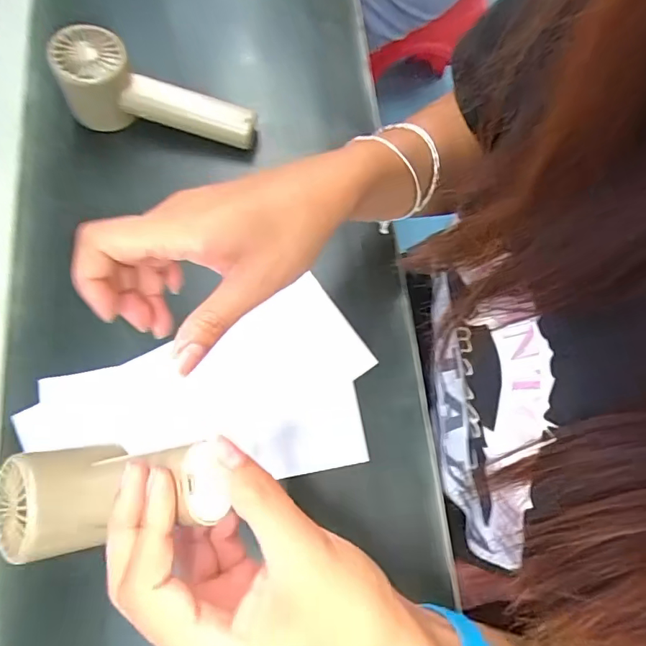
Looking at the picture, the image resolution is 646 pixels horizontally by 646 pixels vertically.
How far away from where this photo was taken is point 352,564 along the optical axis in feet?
0.63

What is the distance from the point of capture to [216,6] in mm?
648

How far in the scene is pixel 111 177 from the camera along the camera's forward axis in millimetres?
430

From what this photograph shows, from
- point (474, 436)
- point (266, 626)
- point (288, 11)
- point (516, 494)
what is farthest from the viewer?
point (288, 11)

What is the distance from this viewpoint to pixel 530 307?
23.9 cm

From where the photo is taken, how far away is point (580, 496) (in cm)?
20.7

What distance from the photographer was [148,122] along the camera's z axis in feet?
1.33

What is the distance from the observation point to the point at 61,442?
350 mm

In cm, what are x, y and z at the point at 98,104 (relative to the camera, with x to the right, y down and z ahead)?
(-18.2, -17.7, 39.3)

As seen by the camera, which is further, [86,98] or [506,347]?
[86,98]

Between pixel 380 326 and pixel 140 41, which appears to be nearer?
pixel 380 326

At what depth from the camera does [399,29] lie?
2.570ft

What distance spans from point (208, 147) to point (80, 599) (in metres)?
0.35

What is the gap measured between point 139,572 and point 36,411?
226mm

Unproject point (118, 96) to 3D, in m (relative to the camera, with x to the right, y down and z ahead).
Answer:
(-0.165, -0.183, 0.391)

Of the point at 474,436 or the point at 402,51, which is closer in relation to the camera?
the point at 474,436

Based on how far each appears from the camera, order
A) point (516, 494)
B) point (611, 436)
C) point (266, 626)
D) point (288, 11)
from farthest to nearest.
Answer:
point (288, 11) → point (516, 494) → point (611, 436) → point (266, 626)

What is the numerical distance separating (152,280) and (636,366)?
237 millimetres

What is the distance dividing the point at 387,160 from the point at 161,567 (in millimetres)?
224

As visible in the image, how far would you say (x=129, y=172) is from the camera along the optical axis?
16.99 inches

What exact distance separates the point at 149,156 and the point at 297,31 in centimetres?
42.6

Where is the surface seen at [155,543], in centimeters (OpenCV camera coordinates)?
(-6.2, 8.2, 18.0)

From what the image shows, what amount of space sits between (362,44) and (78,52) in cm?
56.4
